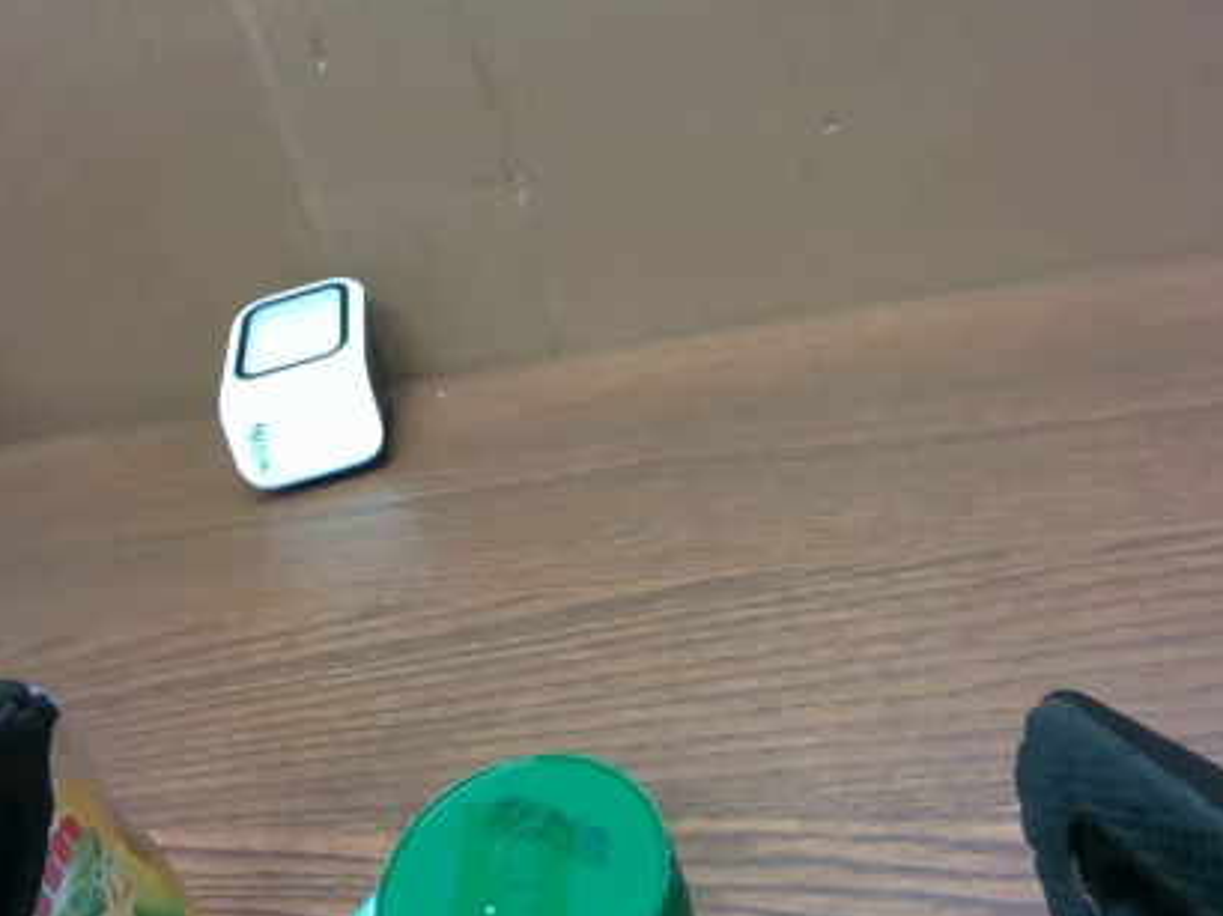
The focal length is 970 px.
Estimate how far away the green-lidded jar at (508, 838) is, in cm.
22.4
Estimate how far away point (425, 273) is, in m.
0.657
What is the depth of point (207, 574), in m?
0.521
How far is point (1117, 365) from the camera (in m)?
0.470
